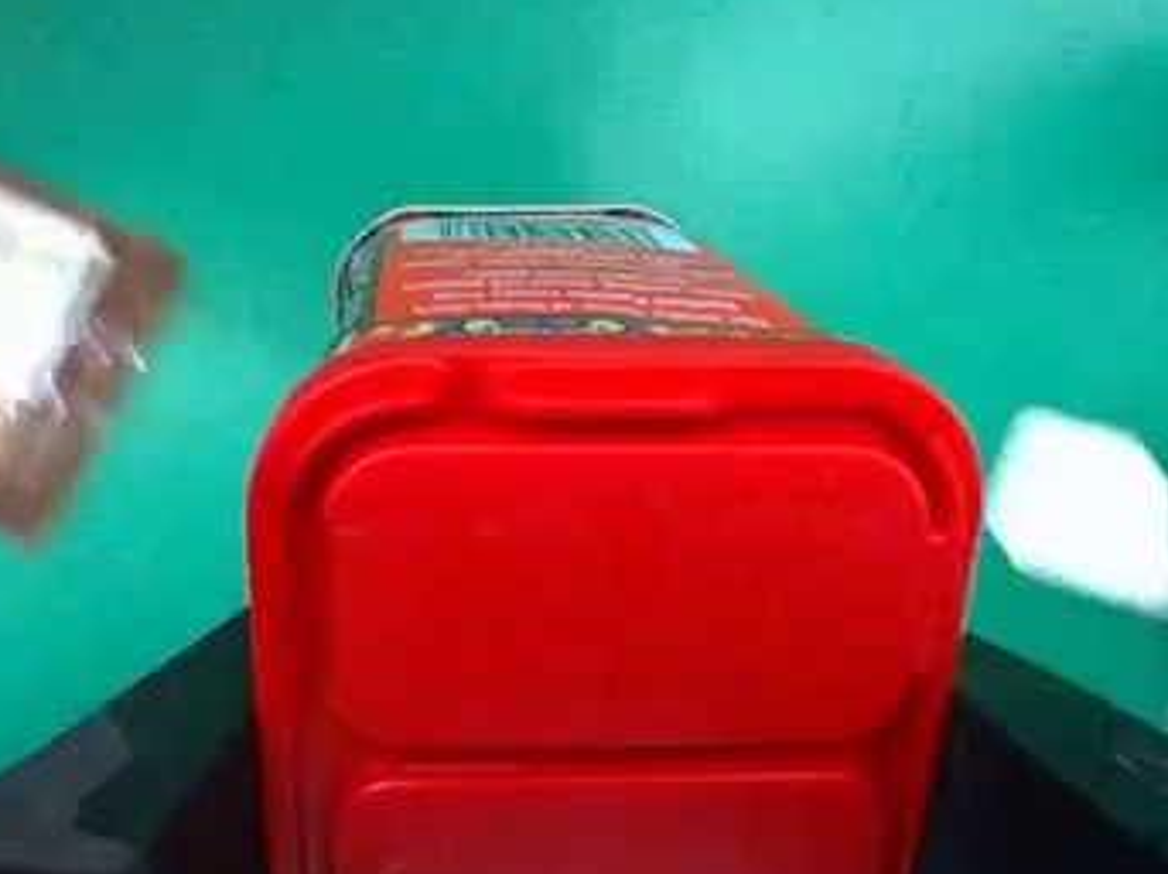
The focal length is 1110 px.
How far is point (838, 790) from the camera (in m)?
0.07
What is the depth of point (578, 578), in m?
0.07
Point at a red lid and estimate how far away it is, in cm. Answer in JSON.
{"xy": [616, 756], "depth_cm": 7.5}
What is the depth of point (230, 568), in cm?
27.9
